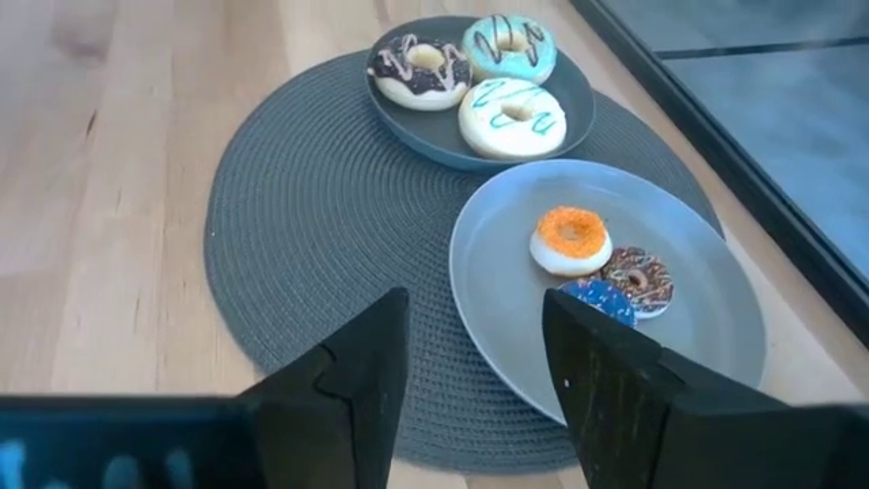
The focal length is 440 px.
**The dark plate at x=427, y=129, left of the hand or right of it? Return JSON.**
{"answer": "left"}

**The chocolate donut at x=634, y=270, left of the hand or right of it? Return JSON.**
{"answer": "right"}

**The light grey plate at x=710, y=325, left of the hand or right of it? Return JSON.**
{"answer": "right"}

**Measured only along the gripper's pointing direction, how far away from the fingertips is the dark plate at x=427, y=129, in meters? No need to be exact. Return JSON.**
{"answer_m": 0.25}

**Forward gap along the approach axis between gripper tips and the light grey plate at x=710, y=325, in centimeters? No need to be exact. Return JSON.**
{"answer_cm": 14}

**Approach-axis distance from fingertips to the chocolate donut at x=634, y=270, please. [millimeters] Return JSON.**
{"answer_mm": 154}

